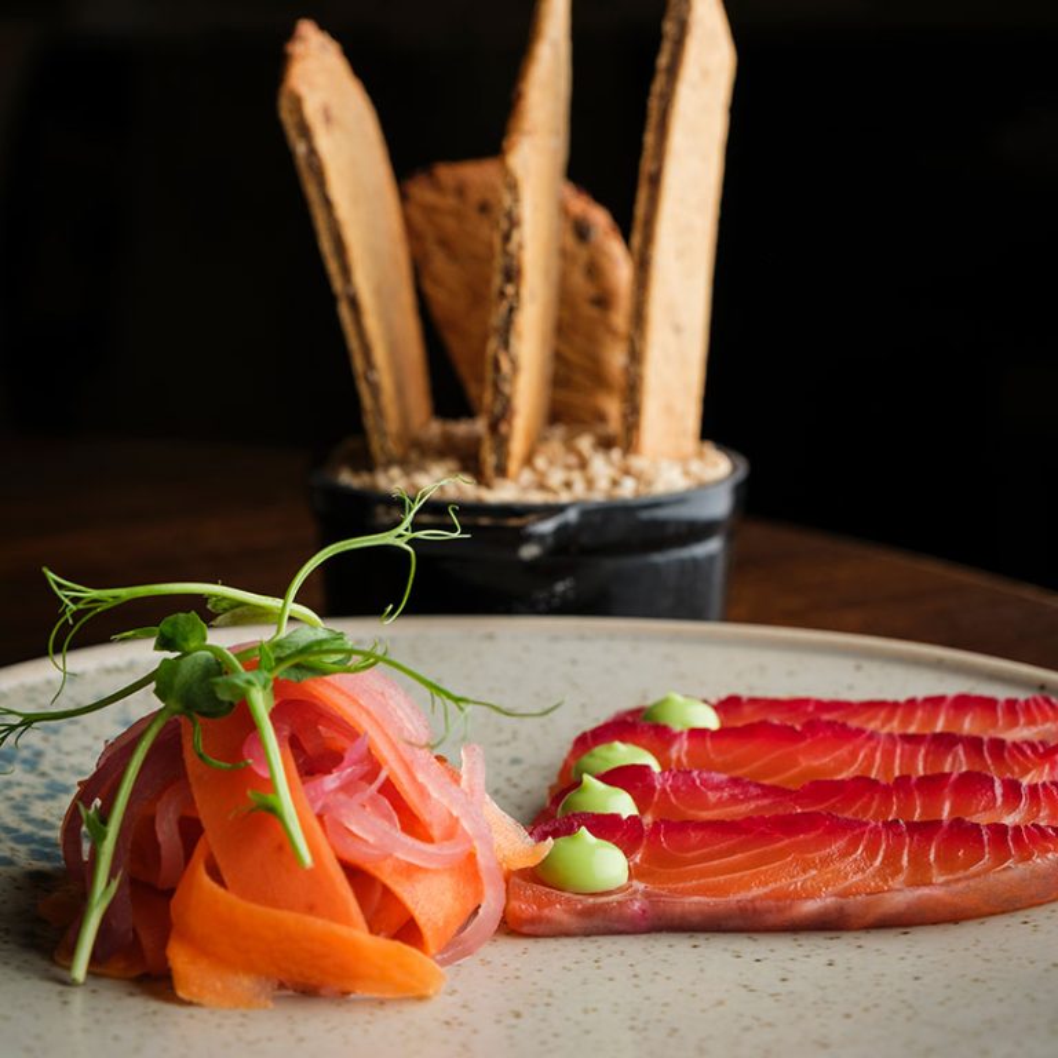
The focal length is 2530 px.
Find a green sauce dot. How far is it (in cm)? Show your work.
Position in the image: (583, 864)
Endpoints: (537, 864), (627, 865)
Apparent span = √((627 − 537)² + (865 − 864)²) = 90 px
Physical span ≈ 1.5 cm
Distance from the camera = focal length × physical span / apparent span = 2530 × 1.5 / 90 = 42.2 cm
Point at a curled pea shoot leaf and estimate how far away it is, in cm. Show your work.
Position in the image: (192, 685)
Endpoints: (159, 666), (232, 708)
Apparent span = √((232 − 159)² + (708 − 666)²) = 84 px
Physical span ≈ 1.3 cm
Distance from the camera = focal length × physical span / apparent span = 2530 × 1.3 / 84 = 39.2 cm
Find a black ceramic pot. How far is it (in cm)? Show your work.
Position in the image: (539, 553)
Endpoints: (324, 569), (729, 553)
Apparent span = √((729 − 324)² + (569 − 553)²) = 405 px
Physical span ≈ 8.5 cm
Distance from the camera = focal length × physical span / apparent span = 2530 × 8.5 / 405 = 53.1 cm
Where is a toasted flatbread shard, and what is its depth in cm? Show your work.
Position in the image: (358, 234)
Endpoints: (305, 19), (400, 458)
Apparent span = √((400 − 305)² + (458 − 19)²) = 449 px
Physical span ≈ 9.7 cm
Distance from the camera = focal length × physical span / apparent span = 2530 × 9.7 / 449 = 54.7 cm
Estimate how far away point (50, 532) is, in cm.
67.3
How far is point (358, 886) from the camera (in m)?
0.401
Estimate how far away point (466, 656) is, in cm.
51.6
